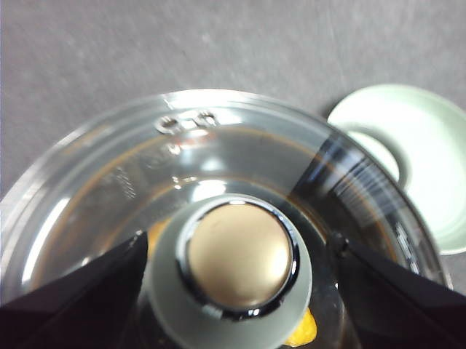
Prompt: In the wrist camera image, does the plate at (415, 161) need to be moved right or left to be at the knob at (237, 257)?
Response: Left.

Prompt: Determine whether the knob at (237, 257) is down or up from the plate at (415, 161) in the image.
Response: Down.

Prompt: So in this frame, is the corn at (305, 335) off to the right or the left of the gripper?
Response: Right.

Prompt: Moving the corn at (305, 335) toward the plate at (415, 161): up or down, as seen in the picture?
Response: Up.

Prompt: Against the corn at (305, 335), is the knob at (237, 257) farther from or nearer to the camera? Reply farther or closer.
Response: Closer.

